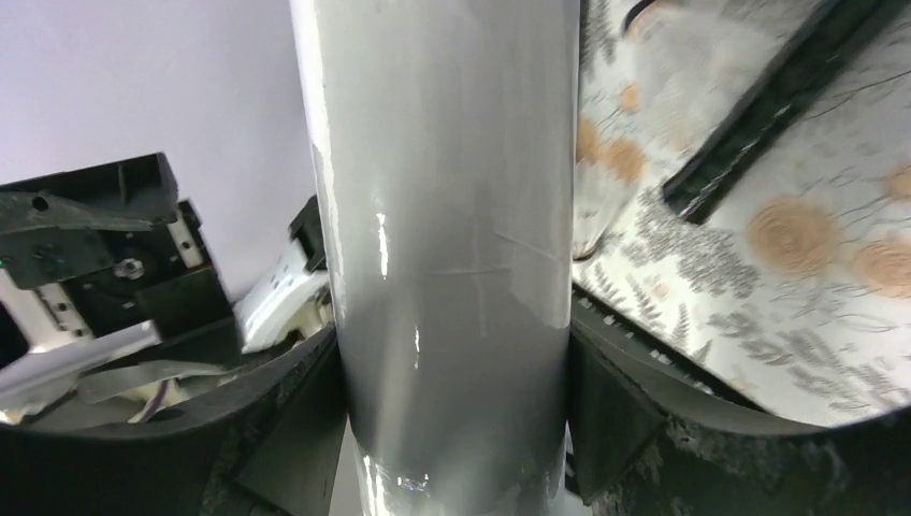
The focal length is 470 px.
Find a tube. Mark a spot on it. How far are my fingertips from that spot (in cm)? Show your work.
Where the fingertips would meet: pixel (457, 320), depth ≈ 14.9 cm
Tube: pixel (437, 80), depth ≈ 8.2 cm
Forward = object depth − fingertip depth = 8.2 − 14.9 = -6.7 cm
Right of the fingertips ≈ -0.3 cm
Down from the fingertips ≈ -5.1 cm
Total distance = √(forward² + right² + down²) = √((-6.7)² + (-0.3)² + (-5.1)²) = 8.4 cm
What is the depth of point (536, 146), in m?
0.09
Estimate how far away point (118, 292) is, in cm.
30.2
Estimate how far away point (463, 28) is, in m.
0.08
